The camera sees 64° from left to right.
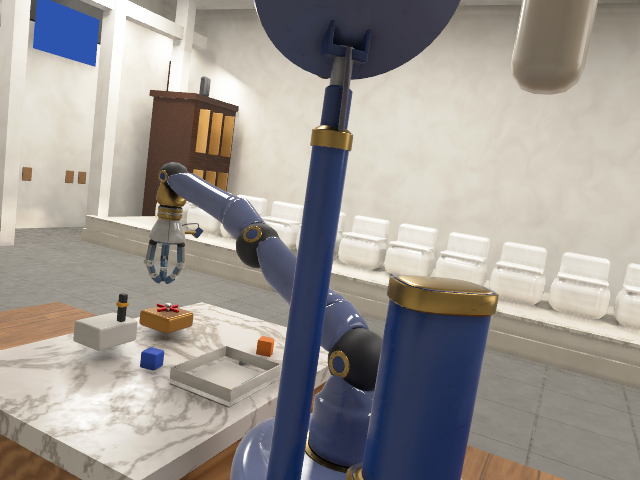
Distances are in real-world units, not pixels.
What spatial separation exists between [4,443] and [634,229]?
7258 mm

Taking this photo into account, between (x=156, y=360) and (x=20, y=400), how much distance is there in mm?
318

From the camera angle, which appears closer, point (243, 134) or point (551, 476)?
point (551, 476)

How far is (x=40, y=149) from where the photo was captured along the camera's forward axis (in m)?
7.695

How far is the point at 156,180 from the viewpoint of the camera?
8.727m

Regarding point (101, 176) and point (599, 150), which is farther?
point (101, 176)

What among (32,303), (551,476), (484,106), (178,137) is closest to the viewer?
(551,476)

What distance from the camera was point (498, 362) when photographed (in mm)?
4552

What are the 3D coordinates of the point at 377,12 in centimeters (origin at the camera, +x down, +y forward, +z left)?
(-29.8, 67.6, -7.5)

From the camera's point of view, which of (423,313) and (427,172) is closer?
(423,313)

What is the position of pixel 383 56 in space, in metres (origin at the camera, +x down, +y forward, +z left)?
(-0.262, 0.737, -0.091)

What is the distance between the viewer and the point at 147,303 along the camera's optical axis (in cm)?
480.8

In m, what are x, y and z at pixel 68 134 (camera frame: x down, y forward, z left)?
(-1.647, 8.059, 3.925)

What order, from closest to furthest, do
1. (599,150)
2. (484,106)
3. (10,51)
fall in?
(10,51) → (599,150) → (484,106)

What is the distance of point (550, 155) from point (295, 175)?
396.2 cm

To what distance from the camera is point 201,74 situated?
9562 millimetres

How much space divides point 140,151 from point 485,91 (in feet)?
19.724

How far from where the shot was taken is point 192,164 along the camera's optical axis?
8492 millimetres

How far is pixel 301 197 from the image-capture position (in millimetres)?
8745

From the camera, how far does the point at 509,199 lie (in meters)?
7.259

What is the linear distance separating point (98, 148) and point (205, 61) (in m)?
3.066

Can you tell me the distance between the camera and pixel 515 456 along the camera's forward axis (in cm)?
290.8

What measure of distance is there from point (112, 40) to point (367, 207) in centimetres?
441.2
